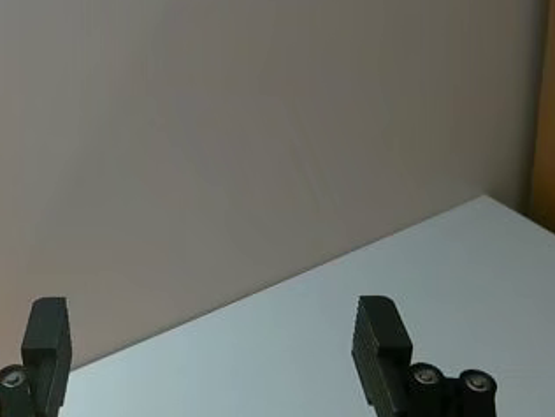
From where the picture was taken, point [46, 263] is about 407 millimetres away.
Measured from the camera, point [429, 168] is 535 millimetres away.
When point [155, 398] and point [538, 197] are compared by camera distance, the farther is point [538, 197].
Between point [360, 23] and point [97, 23], the distance is 171 millimetres.
The estimated depth of point [97, 23] from the camera is 355 millimetres.
In this image, the depth of point [360, 23] is roughly 441 millimetres.
